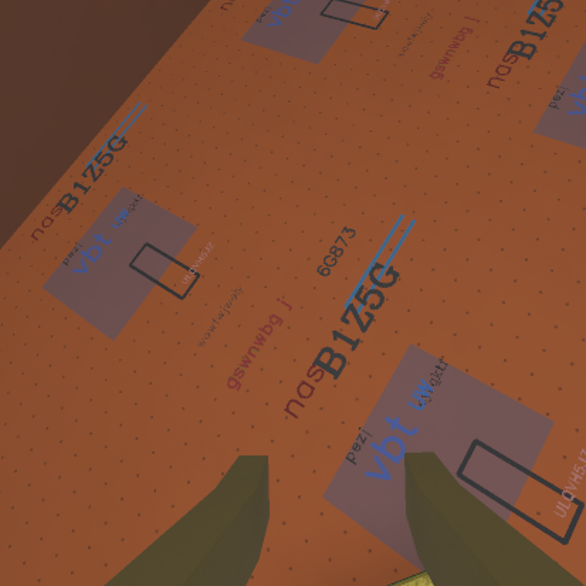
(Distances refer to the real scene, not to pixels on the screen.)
### Judging from the image, how far is the point at column 459, row 141 from the point at column 356, row 407?
0.183 m

### What is the Euclidean distance between the point at column 484, row 80 and the point at column 195, row 376?
0.275 m

### Give me the depth of the point at column 459, row 141.
0.321 m

### Determine whether the point at column 356, row 407 or the point at column 57, row 422 is closer to the camera.
The point at column 356, row 407

